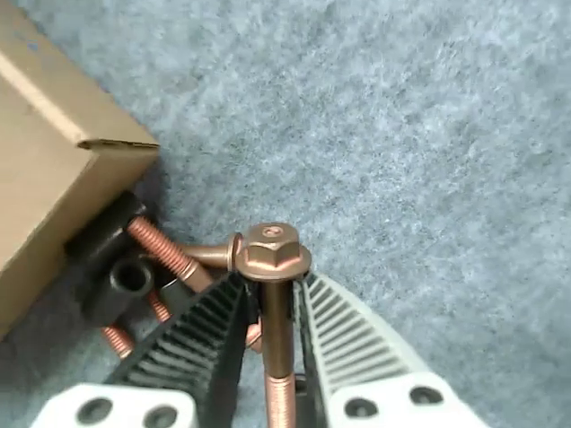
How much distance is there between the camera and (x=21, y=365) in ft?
0.625

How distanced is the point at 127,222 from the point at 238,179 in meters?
0.046

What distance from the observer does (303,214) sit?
0.556 feet

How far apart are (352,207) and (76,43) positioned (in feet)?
0.427

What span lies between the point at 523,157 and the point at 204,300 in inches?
5.27

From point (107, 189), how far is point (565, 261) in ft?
0.594

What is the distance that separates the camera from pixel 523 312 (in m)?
0.169

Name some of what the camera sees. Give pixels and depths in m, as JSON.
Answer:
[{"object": "copper-coloured bolt", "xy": [275, 258], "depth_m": 0.117}, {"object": "loose sleeve", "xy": [131, 279], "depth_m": 0.158}]

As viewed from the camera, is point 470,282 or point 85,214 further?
point 470,282

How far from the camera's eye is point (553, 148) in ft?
0.519

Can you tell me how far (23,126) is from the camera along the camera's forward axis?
137mm

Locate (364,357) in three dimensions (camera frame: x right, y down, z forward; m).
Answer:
(0.017, 0.031, 0.088)

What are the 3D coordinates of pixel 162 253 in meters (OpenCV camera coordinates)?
(-0.047, 0.015, 0.156)

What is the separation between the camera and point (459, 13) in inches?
5.97

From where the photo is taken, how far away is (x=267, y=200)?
16.9cm

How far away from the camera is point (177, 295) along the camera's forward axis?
164mm

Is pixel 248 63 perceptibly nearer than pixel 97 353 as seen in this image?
Yes

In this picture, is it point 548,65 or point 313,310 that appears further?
point 548,65
